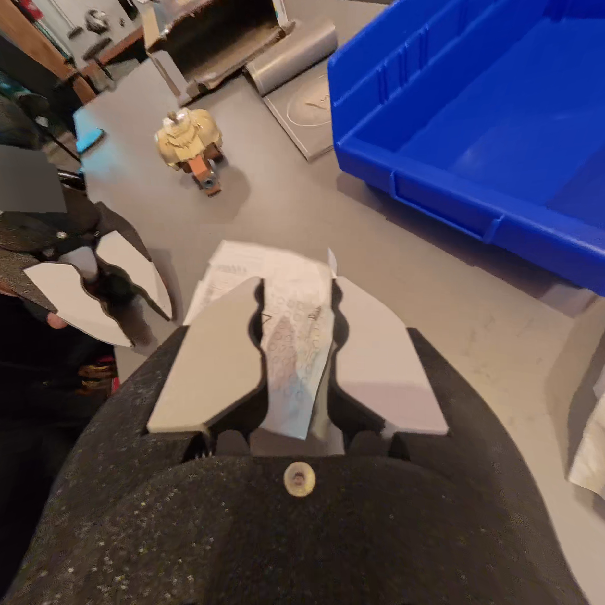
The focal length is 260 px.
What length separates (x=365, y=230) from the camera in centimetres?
23.3

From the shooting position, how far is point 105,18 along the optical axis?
5.108ft

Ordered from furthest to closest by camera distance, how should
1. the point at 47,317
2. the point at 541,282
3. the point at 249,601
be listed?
the point at 47,317
the point at 541,282
the point at 249,601

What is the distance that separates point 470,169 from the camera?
0.22 metres

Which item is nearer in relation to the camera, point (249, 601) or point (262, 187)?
point (249, 601)

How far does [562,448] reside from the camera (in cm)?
13.8

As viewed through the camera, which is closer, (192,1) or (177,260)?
(177,260)

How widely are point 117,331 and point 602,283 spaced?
1.017 feet

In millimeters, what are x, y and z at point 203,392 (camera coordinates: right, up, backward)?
(-27, -24, -70)

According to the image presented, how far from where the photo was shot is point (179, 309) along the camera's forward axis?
262mm

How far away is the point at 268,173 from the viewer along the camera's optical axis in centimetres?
31.2

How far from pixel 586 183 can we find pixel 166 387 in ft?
0.94

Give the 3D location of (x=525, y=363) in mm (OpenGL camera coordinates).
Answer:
(132, -36, -158)

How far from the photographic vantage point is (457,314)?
181 mm

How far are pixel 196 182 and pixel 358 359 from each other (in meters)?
0.37

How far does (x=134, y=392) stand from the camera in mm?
69

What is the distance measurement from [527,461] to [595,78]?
314mm

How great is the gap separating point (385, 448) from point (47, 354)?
0.34 meters

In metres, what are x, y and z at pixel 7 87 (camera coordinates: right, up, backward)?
(-1.949, 1.421, -1.672)

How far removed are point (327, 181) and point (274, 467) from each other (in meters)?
0.28

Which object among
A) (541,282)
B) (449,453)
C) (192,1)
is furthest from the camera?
(192,1)

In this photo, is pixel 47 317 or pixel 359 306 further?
pixel 47 317

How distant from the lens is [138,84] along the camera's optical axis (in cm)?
62.2
